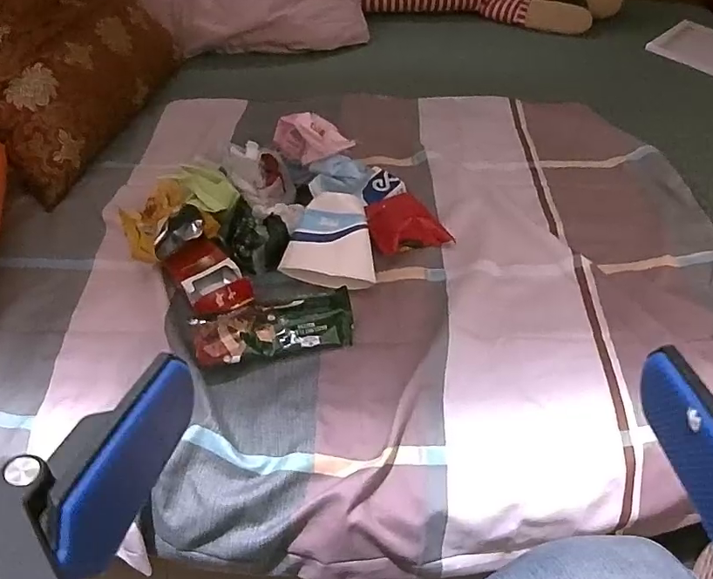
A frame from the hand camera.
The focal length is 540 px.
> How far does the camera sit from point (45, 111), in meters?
0.601 meters
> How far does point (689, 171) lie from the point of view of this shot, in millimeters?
660 millimeters
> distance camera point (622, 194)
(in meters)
0.620 meters
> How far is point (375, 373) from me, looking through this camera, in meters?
0.459 meters
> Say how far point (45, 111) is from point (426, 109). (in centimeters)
56.1 centimeters
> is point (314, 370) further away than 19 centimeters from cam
Yes
